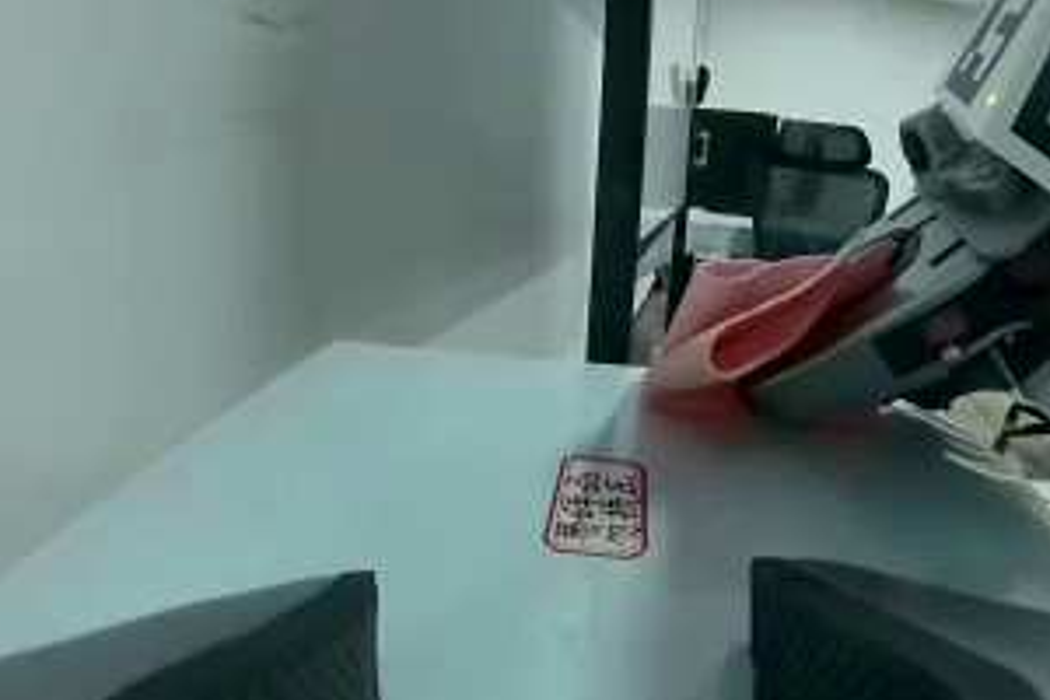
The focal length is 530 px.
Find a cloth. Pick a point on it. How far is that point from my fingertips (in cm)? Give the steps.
Where the fingertips would meet: pixel (602, 568), depth ≈ 11.0 cm
Cloth: pixel (740, 320), depth ≈ 18.0 cm
Ahead = object depth - fingertip depth = 18.0 - 11.0 = 7.0 cm
Right of the fingertips ≈ 5.3 cm
Down from the fingertips ≈ -5.5 cm
Total distance = sqrt(ahead^2 + right^2 + down^2) = sqrt(7.0^2 + 5.3^2 + (-5.5)^2) = 10.4 cm
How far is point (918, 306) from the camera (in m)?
0.15
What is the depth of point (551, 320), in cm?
132.0
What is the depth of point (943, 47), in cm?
401.7
